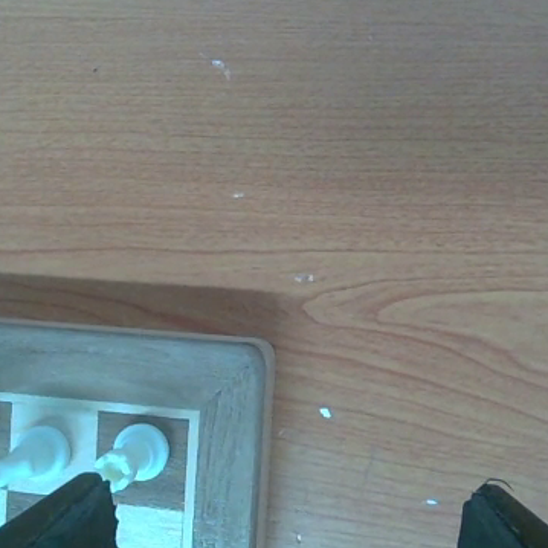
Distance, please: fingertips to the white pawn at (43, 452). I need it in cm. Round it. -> It's 12 cm.
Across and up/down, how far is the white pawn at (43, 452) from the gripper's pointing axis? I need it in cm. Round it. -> Move 8 cm to the left and 5 cm down.
